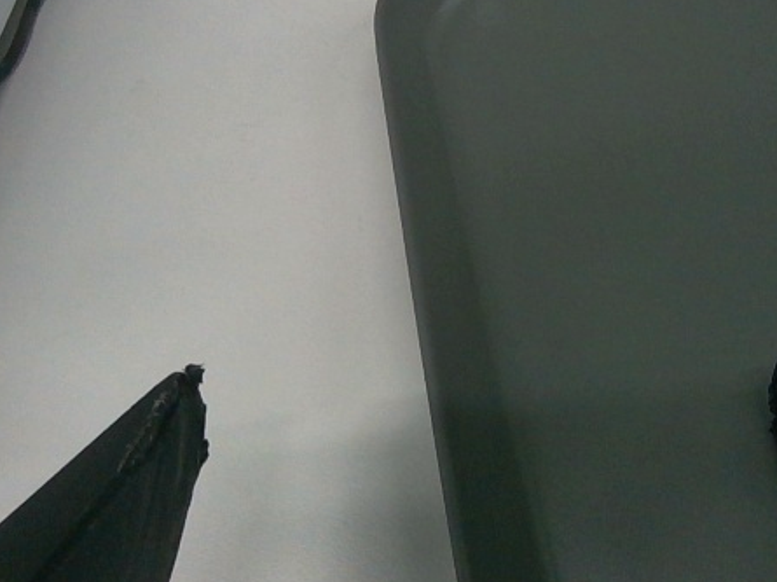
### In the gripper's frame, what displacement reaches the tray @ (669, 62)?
right 0.047 metres; up 0.025 metres; forward 0.072 metres

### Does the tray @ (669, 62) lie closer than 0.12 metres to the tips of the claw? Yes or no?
yes

